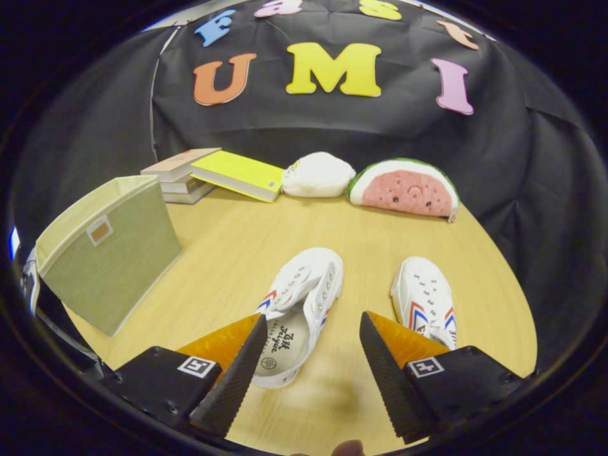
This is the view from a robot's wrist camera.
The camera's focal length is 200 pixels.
How far into the scene is the spot at (x=313, y=183), counting from the camera?
[A] 80 inches
[B] 19 inches
[C] 161 inches
[D] 39 inches
Answer: B
For this image, determine the depth of the spot at (x=452, y=353). Roughly is fine.
Answer: 2 inches
The spot at (x=405, y=311) and the spot at (x=367, y=141): which one is nearer to the camera?
[A] the spot at (x=405, y=311)
[B] the spot at (x=367, y=141)
Answer: A
What distance separates the spot at (x=347, y=222) from the camera?
[A] 9 inches
[B] 5 inches
[C] 17 inches
[D] 32 inches
Answer: C
